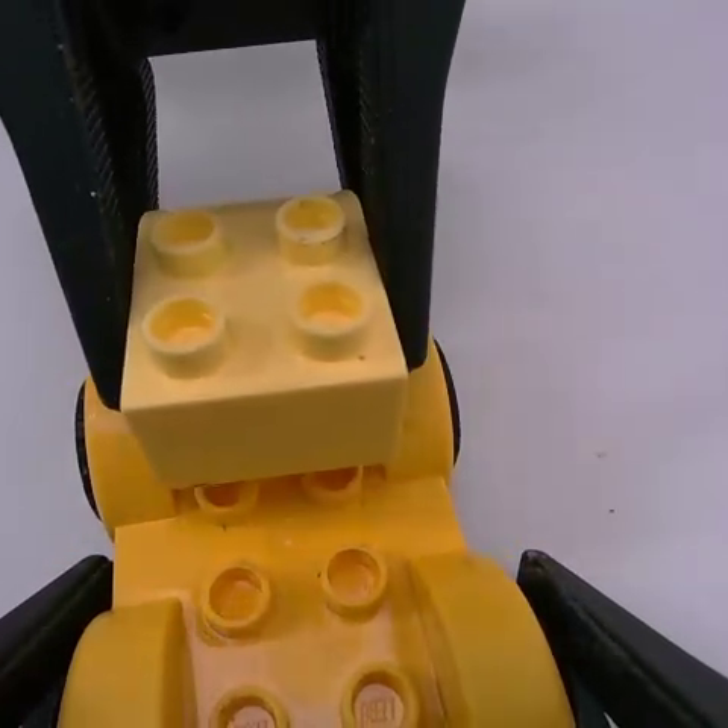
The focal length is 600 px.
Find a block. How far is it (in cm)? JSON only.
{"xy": [263, 329], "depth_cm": 7.3}
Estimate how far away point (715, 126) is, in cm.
18.8
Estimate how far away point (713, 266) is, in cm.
14.9
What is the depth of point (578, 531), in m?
0.108
